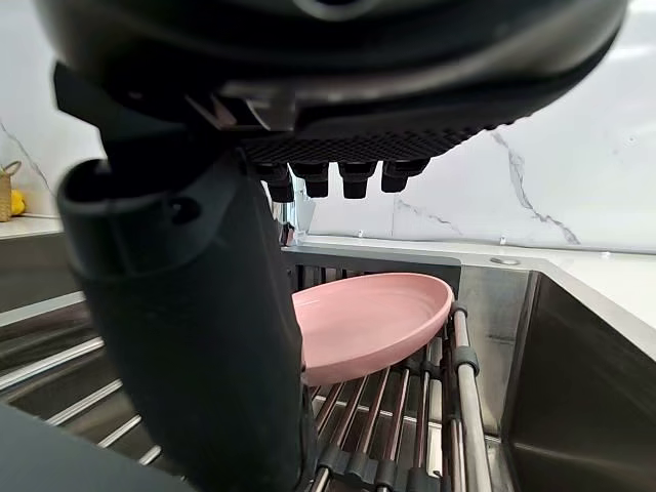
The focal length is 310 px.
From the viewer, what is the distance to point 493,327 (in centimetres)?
31.6

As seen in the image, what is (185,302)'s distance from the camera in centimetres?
4.9

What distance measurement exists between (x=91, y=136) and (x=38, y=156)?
18.8 centimetres

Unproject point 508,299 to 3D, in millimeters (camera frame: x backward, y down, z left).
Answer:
(-309, 50, -173)

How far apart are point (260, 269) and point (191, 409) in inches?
1.06

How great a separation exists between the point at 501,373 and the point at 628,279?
169mm

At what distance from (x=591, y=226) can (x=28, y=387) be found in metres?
0.579

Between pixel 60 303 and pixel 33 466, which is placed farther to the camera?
pixel 60 303

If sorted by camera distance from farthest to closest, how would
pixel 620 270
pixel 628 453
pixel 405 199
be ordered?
pixel 405 199
pixel 620 270
pixel 628 453

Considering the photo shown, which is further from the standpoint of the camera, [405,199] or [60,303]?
[405,199]

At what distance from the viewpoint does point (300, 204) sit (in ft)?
1.649

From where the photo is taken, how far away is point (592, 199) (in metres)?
0.403

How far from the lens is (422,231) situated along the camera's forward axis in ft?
1.564

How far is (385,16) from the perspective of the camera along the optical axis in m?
0.042

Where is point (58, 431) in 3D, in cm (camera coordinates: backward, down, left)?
(-9.0, 5.3, 8.2)

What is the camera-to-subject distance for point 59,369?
0.650 feet

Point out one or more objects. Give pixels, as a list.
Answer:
- dish (379, 319)

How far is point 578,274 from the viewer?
0.348 meters
